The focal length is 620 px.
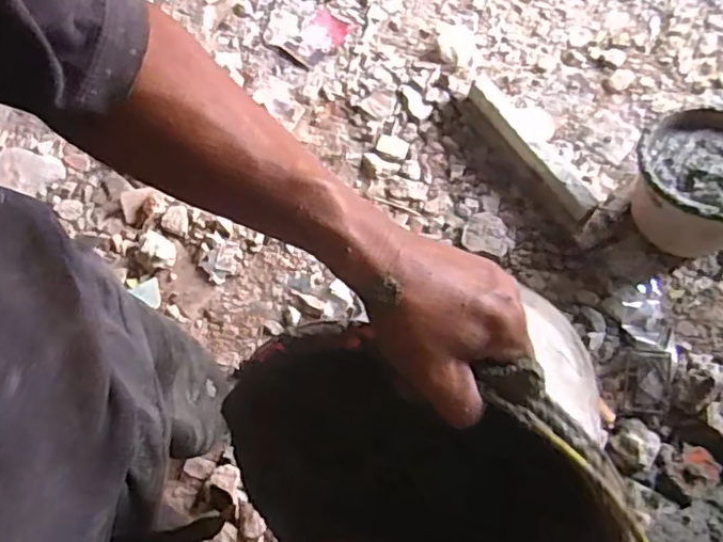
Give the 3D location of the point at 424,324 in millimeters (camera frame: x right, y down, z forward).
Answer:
(32, 27, 311)

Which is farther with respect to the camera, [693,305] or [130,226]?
[130,226]

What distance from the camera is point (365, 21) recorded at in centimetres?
148.3

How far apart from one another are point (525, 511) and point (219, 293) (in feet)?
2.939

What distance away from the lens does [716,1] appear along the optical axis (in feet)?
4.833

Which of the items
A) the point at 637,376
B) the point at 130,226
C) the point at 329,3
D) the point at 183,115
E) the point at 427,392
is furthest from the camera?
the point at 329,3

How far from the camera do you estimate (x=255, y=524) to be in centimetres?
111.4

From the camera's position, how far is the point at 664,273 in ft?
3.967

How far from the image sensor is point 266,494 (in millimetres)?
510

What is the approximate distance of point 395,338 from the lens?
1.053 ft

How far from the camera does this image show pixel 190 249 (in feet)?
4.269

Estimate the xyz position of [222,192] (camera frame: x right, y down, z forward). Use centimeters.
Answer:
(-7.1, -4.0, 31.8)

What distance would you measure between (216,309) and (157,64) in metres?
1.017

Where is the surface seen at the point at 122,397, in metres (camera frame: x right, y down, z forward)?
(-0.162, 0.086, 0.421)

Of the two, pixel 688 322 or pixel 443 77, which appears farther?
pixel 443 77

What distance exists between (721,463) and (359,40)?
1.153 metres

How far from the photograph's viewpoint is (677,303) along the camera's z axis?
1.202m

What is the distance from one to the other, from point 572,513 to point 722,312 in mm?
889

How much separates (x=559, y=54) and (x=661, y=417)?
0.825 meters

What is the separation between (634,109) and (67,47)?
1.333 meters

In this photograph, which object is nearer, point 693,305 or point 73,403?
point 73,403

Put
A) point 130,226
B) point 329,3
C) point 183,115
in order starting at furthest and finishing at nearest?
point 329,3 → point 130,226 → point 183,115

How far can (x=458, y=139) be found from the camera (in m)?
1.345
